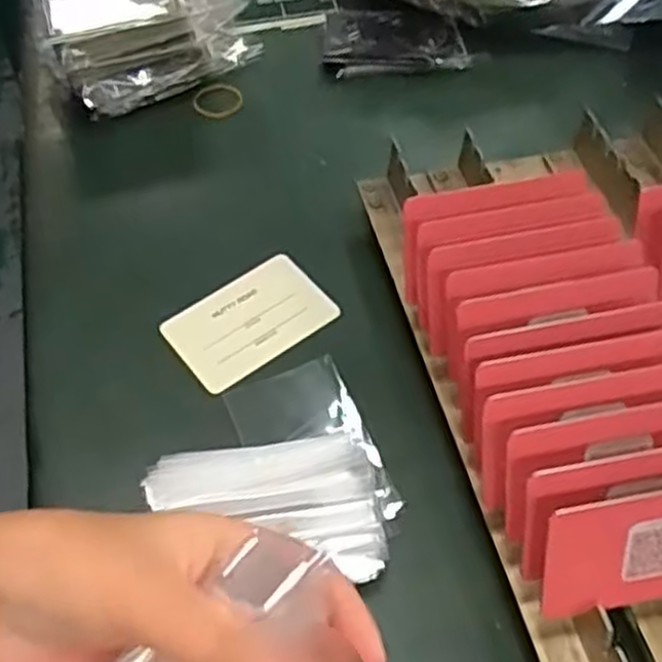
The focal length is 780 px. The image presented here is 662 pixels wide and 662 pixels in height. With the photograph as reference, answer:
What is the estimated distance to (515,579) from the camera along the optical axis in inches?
12.85

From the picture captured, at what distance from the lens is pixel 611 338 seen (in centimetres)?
31.9

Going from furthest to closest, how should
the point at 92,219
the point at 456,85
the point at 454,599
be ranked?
the point at 456,85
the point at 92,219
the point at 454,599

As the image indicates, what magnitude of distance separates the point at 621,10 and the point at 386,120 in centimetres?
18.0

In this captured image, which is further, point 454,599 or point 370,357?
point 370,357

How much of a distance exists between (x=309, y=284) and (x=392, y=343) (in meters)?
0.063

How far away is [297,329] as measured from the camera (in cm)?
41.6

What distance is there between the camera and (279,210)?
45.9 cm

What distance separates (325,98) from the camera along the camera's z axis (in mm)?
514

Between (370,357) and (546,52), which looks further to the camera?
(546,52)

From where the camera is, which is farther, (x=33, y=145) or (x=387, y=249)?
(x=33, y=145)

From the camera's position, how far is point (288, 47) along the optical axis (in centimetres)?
54.9

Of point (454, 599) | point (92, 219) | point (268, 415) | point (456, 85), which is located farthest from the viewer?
point (456, 85)

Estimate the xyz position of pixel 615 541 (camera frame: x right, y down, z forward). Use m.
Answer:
(0.098, 0.073, 0.285)

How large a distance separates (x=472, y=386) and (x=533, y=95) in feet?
0.990

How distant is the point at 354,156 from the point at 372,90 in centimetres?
7.4

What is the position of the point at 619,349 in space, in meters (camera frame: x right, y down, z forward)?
(0.111, 0.007, 0.317)

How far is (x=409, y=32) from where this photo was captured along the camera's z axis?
0.542 m

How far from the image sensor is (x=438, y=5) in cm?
54.6

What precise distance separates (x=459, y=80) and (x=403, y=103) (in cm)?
4.6

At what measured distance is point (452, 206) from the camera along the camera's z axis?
351 millimetres

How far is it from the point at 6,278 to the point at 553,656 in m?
1.295

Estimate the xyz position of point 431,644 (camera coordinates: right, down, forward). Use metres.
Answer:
(0.040, 0.128, 0.328)
